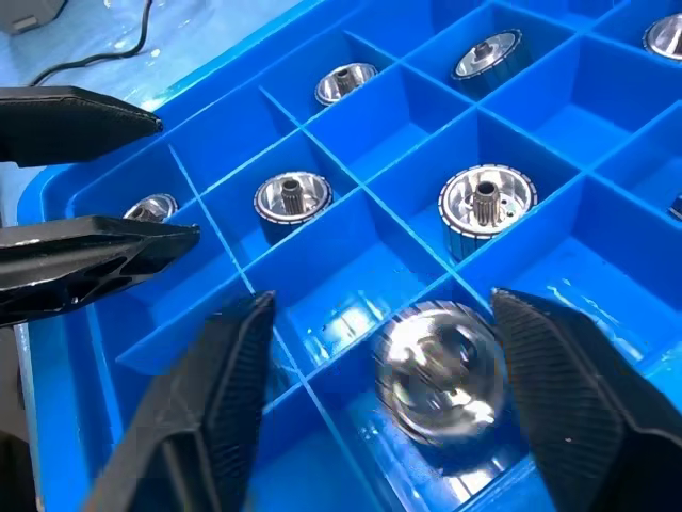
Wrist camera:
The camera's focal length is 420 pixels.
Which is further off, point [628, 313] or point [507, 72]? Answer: point [507, 72]
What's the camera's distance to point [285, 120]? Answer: 212 mm
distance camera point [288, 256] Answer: 164 mm
